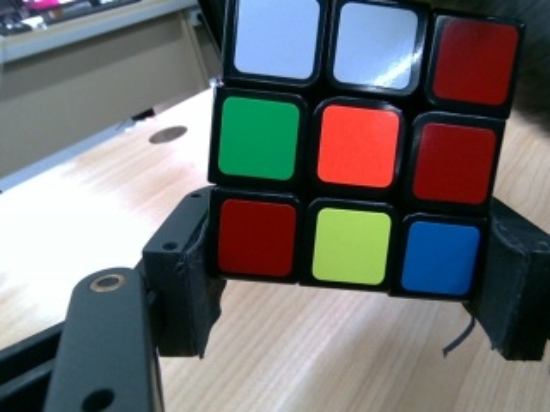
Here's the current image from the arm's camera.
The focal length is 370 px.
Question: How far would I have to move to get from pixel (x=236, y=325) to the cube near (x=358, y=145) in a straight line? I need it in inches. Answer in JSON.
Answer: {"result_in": 6.2}

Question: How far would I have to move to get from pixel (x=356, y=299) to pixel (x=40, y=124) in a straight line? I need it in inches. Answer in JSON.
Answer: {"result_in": 61.8}

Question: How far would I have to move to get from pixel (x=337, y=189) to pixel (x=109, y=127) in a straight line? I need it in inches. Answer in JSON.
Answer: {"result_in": 68.4}

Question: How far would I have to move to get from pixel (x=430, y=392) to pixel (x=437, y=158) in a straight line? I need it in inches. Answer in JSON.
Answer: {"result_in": 4.9}

